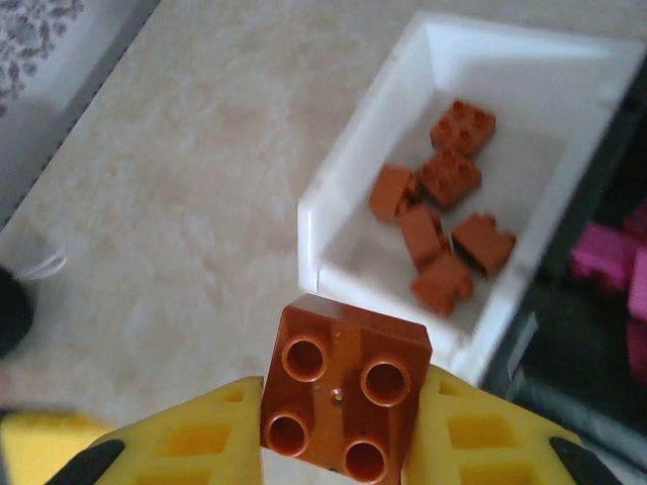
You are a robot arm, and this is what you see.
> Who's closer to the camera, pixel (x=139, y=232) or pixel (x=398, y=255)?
Pixel (x=398, y=255).
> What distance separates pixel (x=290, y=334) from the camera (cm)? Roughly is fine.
8 cm.
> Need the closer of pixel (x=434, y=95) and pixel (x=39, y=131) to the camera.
Pixel (x=434, y=95).
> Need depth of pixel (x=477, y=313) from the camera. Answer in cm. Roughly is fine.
24 cm.
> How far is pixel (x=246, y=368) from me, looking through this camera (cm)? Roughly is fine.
29 cm.
